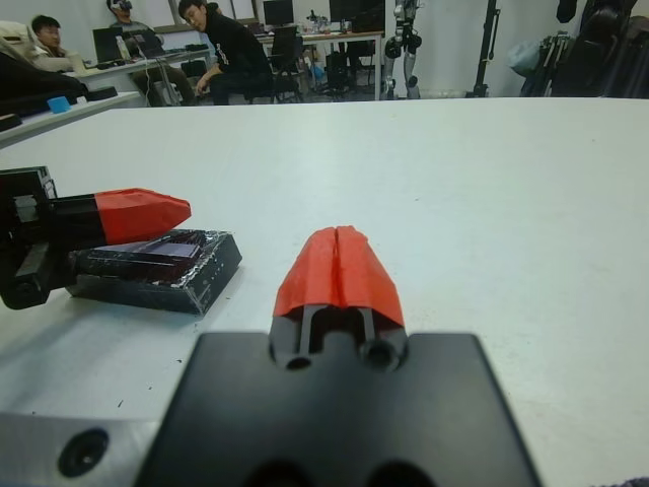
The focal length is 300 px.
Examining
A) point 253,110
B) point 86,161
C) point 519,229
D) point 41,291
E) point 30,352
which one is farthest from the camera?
point 253,110

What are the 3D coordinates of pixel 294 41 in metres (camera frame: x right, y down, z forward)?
(-0.290, -1.614, 2.194)

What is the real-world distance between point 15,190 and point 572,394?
0.29m

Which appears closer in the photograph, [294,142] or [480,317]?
[480,317]

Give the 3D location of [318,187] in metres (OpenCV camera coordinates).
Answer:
(-0.017, -0.083, 0.334)

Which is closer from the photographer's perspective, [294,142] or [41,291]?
[41,291]

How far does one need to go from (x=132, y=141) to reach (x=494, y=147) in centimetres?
61.1

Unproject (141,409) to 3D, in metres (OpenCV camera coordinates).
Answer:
(-0.090, 0.068, 0.140)

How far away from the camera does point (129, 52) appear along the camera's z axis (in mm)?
2145

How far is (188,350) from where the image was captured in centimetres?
16.5

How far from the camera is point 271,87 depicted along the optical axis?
2152mm

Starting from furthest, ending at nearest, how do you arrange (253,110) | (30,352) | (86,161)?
(253,110) > (86,161) > (30,352)

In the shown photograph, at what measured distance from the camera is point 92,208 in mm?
170

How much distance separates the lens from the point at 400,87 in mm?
2534

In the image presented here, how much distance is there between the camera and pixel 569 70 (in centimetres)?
121.5

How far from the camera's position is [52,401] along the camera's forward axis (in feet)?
0.48

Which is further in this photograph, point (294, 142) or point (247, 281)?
point (294, 142)

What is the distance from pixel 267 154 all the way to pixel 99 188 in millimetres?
215

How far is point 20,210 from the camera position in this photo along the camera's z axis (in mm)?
155

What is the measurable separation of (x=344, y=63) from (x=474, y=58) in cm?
123.5

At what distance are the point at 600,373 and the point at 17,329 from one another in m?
0.33

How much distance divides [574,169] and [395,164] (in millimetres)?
192

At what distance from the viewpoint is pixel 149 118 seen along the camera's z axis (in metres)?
0.74
